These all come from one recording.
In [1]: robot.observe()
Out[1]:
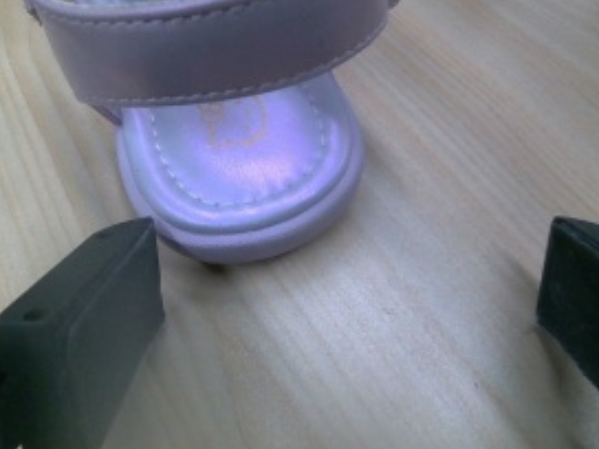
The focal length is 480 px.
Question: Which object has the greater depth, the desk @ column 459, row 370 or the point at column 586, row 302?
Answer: the desk @ column 459, row 370

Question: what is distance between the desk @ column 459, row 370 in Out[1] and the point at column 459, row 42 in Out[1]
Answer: 9.5 cm

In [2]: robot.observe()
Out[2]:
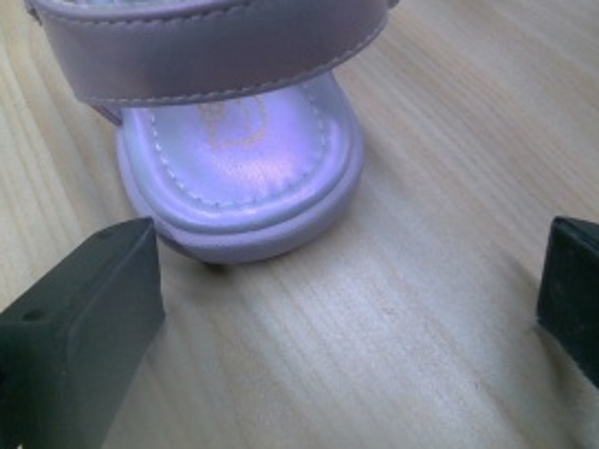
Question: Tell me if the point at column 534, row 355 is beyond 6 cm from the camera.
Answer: yes

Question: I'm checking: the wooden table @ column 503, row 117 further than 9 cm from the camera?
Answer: yes

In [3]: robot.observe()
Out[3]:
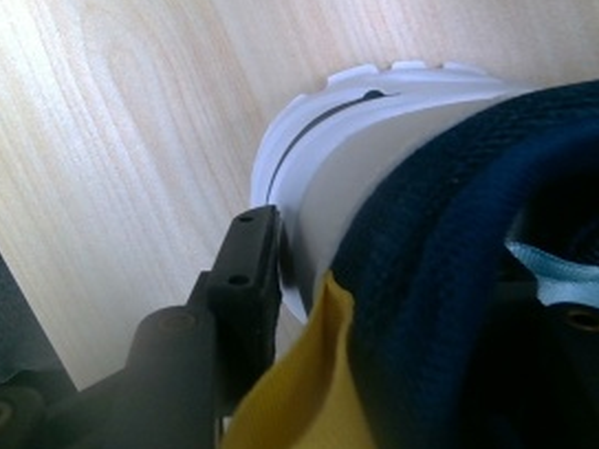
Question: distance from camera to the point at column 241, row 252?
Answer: 8.6 cm

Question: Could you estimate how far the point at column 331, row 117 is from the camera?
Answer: 12.0 cm

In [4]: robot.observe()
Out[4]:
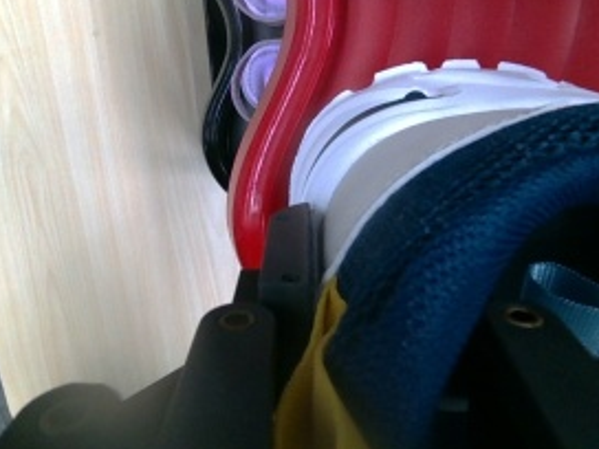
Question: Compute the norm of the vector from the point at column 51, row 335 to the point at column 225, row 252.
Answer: 19.8 cm

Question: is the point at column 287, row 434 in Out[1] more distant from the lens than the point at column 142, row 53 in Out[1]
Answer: yes

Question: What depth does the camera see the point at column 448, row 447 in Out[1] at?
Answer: 9.1 cm

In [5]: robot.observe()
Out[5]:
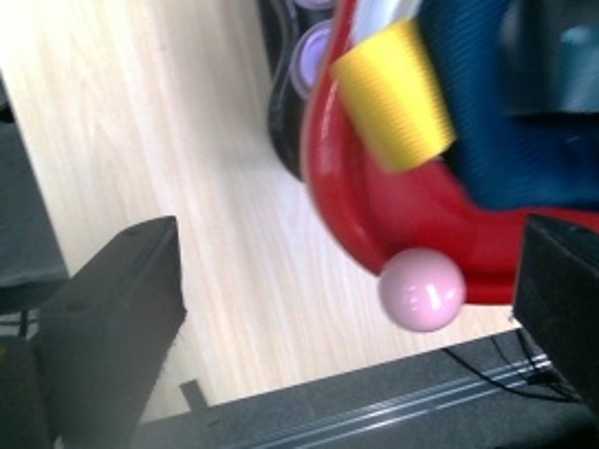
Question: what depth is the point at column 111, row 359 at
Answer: 6.9 cm

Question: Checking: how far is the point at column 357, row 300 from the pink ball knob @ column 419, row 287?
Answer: 39.0 cm

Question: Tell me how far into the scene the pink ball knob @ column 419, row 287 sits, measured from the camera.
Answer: 16.7 cm

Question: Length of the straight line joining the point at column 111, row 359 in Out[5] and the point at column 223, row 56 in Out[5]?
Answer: 43.7 cm

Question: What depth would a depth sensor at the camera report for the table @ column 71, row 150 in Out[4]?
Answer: 44.7 cm

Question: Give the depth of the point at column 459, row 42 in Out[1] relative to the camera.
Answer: 14.0 cm

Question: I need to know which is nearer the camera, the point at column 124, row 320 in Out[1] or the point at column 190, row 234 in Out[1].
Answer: the point at column 124, row 320 in Out[1]

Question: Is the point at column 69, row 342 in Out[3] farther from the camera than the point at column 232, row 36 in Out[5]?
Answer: no

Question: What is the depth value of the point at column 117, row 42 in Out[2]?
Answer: 7.1 cm

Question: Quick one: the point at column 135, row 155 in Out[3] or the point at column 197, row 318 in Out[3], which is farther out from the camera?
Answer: the point at column 135, row 155 in Out[3]

